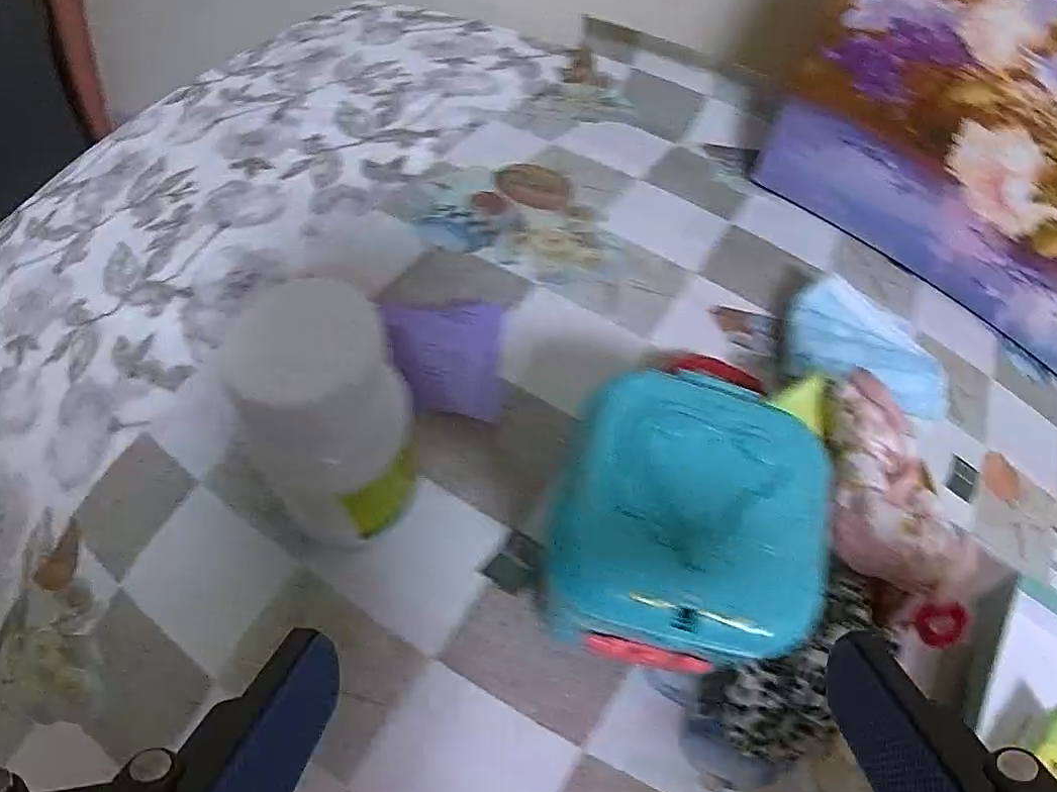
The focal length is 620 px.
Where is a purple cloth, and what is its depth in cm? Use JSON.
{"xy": [443, 350], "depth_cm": 25.9}
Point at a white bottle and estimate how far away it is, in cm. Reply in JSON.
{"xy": [319, 395], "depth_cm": 15.8}
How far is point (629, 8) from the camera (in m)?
0.431
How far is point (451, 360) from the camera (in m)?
0.260
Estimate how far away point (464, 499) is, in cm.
25.8
